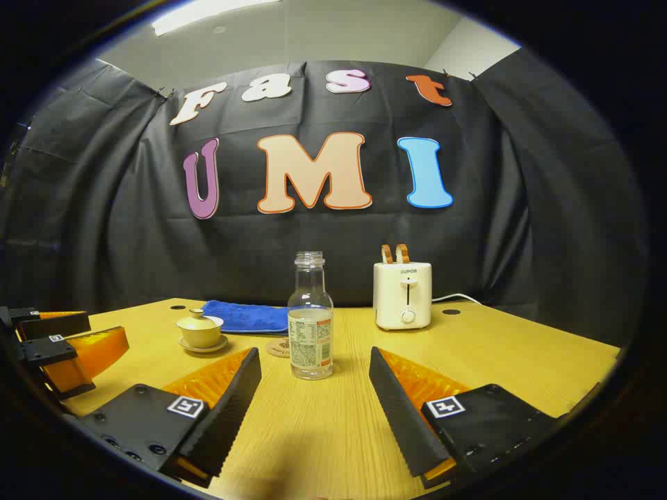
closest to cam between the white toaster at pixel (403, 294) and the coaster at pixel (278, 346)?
coaster
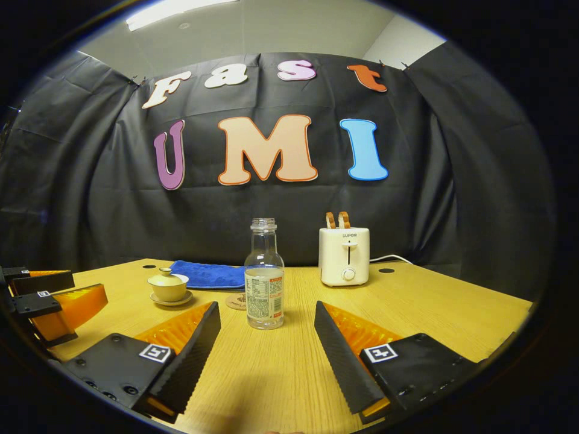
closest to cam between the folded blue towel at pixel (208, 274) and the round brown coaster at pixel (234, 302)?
round brown coaster
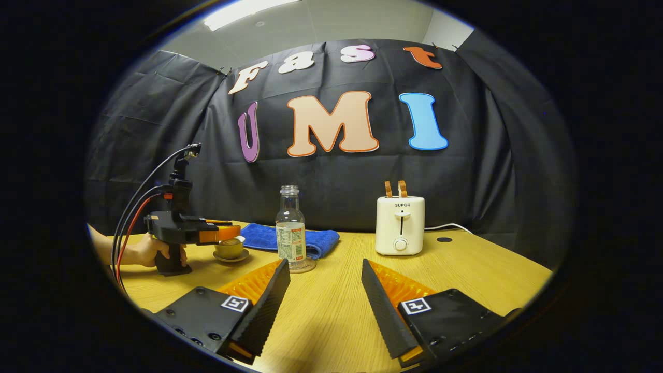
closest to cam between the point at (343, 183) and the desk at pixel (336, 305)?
desk at pixel (336, 305)
